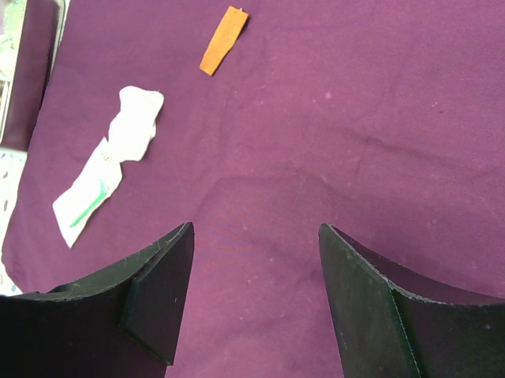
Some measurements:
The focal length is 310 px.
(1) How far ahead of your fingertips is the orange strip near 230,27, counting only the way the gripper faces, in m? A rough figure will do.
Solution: 0.19 m
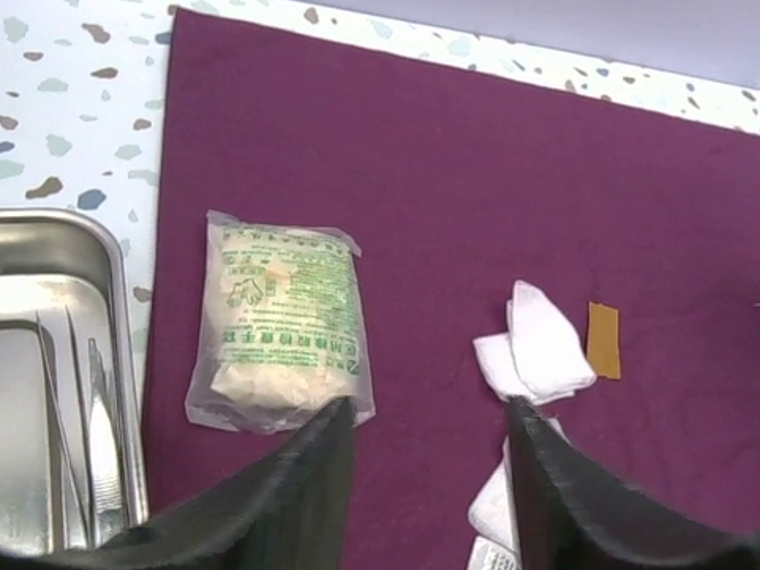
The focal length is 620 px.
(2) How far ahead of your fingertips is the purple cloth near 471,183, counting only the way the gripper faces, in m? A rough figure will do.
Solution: 0.29 m
